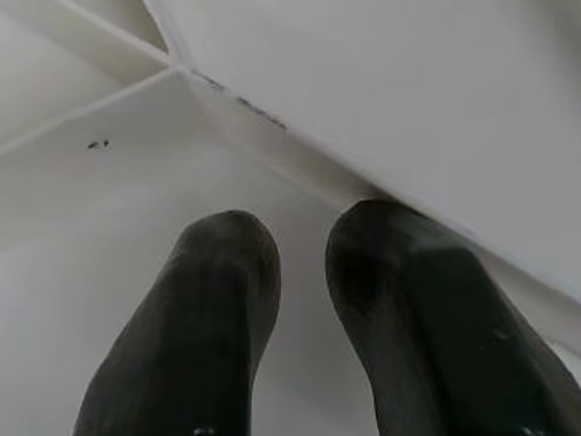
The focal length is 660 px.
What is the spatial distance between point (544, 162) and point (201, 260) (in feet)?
0.284

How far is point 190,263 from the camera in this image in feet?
0.252

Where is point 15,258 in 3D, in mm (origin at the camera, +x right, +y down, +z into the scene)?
(-54, 8, 125)

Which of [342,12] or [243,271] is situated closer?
[243,271]

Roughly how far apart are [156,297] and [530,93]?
0.101m

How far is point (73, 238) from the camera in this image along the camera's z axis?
123 millimetres

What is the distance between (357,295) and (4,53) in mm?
101

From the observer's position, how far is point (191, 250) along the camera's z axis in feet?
0.264

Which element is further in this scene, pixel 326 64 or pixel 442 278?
pixel 326 64

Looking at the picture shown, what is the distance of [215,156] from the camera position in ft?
0.414

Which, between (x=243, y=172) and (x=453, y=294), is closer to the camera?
(x=453, y=294)

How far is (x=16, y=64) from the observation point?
0.139 meters

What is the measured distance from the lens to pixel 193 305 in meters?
0.070

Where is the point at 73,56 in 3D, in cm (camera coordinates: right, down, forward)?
(-4.6, -3.4, 13.6)

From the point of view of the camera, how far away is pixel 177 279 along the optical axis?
0.244 ft

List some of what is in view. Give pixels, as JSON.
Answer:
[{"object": "ribbed underside", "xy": [21, 175]}]

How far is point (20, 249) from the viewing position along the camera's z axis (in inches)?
4.91
